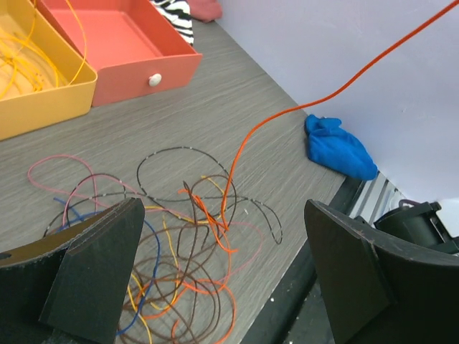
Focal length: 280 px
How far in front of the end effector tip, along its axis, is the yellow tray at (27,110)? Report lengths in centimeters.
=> 15.4 centimeters.
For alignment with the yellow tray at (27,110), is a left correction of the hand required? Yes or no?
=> Yes.
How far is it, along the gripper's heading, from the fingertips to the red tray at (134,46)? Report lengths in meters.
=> 0.399 meters.
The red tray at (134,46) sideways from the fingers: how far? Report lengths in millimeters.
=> Left by 159 millimeters.
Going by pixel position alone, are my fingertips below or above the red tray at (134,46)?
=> Below.
